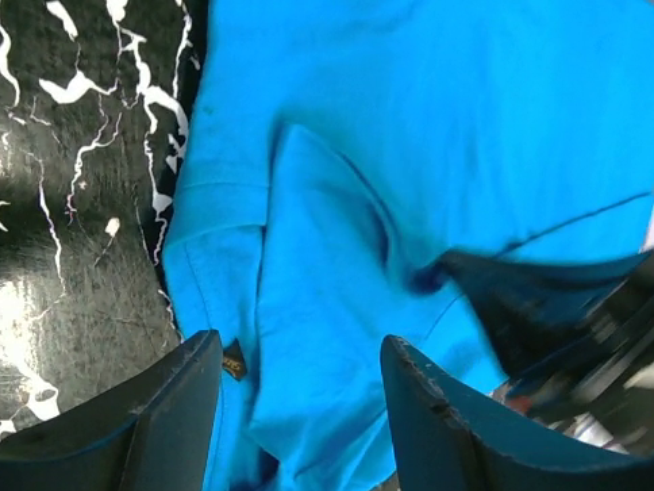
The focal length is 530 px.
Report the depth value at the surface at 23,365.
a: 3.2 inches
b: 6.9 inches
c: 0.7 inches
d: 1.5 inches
b

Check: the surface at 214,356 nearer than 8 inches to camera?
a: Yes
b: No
a

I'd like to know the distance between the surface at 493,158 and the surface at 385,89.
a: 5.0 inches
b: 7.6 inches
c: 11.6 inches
a

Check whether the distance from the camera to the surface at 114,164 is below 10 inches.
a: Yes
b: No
a

